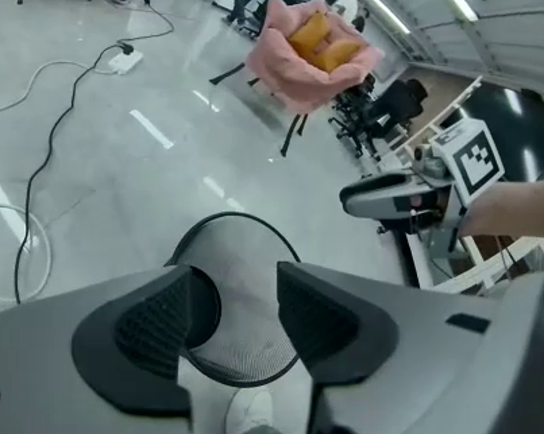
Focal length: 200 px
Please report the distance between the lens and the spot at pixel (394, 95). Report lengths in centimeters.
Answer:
185.1
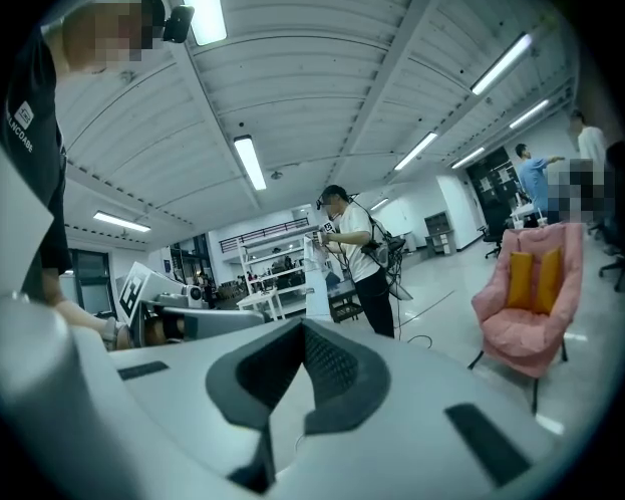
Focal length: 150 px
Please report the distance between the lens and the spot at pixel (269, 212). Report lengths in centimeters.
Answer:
361.2
